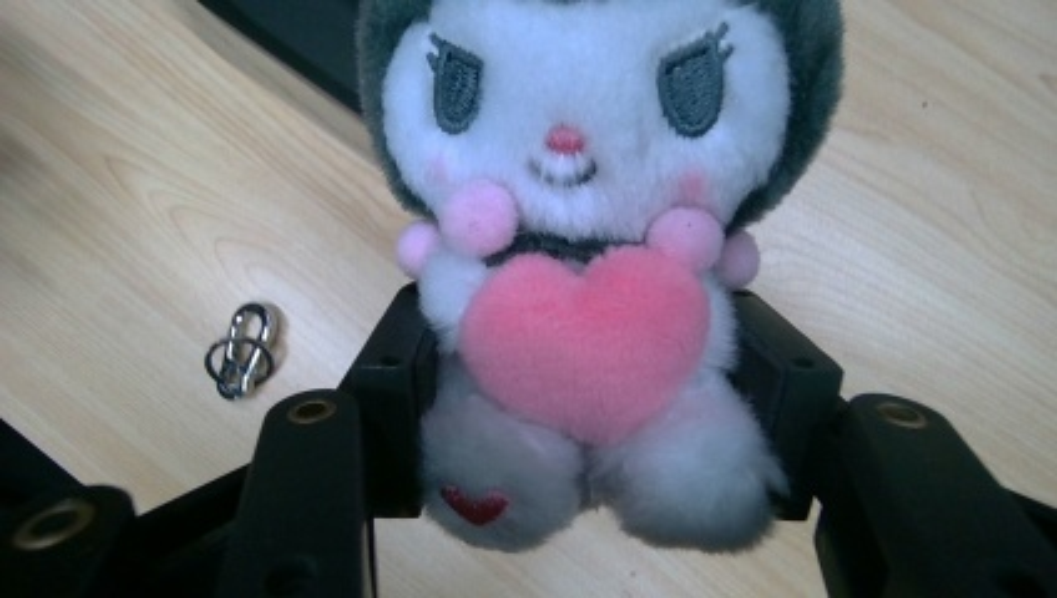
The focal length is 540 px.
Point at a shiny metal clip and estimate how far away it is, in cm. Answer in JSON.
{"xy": [248, 365], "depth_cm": 25.7}
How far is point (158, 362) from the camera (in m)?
0.270
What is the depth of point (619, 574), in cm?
24.8
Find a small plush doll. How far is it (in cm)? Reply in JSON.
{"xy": [597, 128], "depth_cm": 6.0}
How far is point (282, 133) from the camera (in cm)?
27.1
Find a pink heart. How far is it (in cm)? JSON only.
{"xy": [582, 345], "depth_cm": 5.8}
